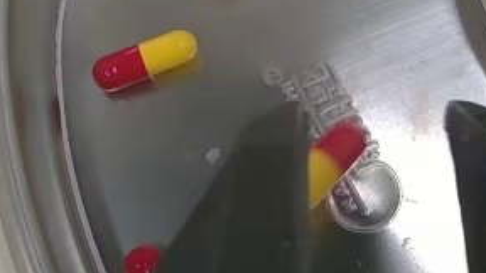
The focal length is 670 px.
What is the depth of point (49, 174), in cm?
12.7
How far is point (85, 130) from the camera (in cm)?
13.6
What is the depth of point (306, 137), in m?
0.091
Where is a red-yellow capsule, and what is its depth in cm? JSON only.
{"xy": [127, 68], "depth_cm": 13.7}
